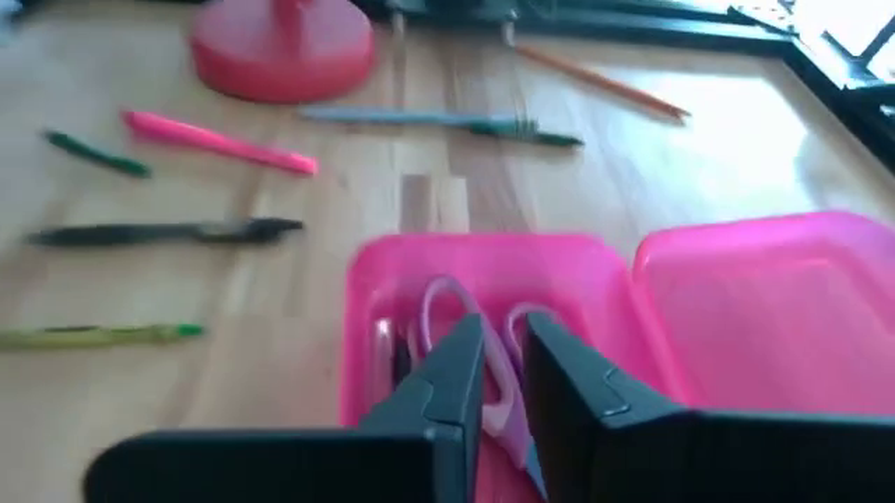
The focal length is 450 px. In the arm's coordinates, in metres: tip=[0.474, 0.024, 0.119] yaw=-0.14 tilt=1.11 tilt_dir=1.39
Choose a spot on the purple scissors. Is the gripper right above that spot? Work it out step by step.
Purple scissors: pixel (505, 424)
Where the gripper would land: (458, 480)
Offset right in the image ≈ 0.019 m
Offset up in the image ≈ 0.020 m
Image right, in the arm's axes = (cos(yaw), sin(yaw)) = (cos(-0.14), sin(-0.14)) = (0.990, -0.140)
Image up, in the arm's axes = (-sin(yaw), cos(yaw)) = (0.140, 0.990)
Move = offset right × image right + offset up × image up = 0.019 × (0.990, -0.140) + 0.020 × (0.140, 0.990) = (0.022, 0.017) m
Goal = tip + move = (0.474, 0.024) + (0.022, 0.017) = (0.496, 0.041) m
Length of the move = √(0.022² + 0.017²) = 0.028 m
Lined up (within 0.02 m)? 0.028 ≥ 0.02, so no
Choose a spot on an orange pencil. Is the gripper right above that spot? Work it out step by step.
Orange pencil: pixel (567, 67)
Where the gripper would land: (458, 480)
Offset right in the image ≈ 0.100 m
Offset up in the image ≈ 0.355 m
Image right, in the arm's axes = (cos(yaw), sin(yaw)) = (cos(-0.14), sin(-0.14)) = (0.990, -0.140)
Image up, in the arm's axes = (-sin(yaw), cos(yaw)) = (0.140, 0.990)
Move = offset right × image right + offset up × image up = 0.100 × (0.990, -0.140) + 0.355 × (0.140, 0.990) = (0.149, 0.337) m
Goal = tip + move = (0.474, 0.024) + (0.149, 0.337) = (0.623, 0.361) m
Length of the move = √(0.149² + 0.337²) = 0.368 m
Lined up (within 0.02 m)? 0.368 ≥ 0.02, so no
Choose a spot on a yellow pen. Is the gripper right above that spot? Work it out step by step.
Yellow pen: pixel (63, 337)
Where the gripper would land: (458, 480)
Offset right in the image ≈ -0.183 m
Offset up in the image ≈ 0.051 m
Image right, in the arm's axes = (cos(yaw), sin(yaw)) = (cos(-0.14), sin(-0.14)) = (0.990, -0.140)
Image up, in the arm's axes = (-sin(yaw), cos(yaw)) = (0.140, 0.990)
Move = offset right × image right + offset up × image up = -0.183 × (0.990, -0.140) + 0.051 × (0.140, 0.990) = (-0.174, 0.076) m
Goal = tip + move = (0.474, 0.024) + (-0.174, 0.076) = (0.300, 0.100) m
Length of the move = √((-0.174)² + 0.076²) = 0.190 m
Lined up (within 0.02 m)? 0.190 ≥ 0.02, so no
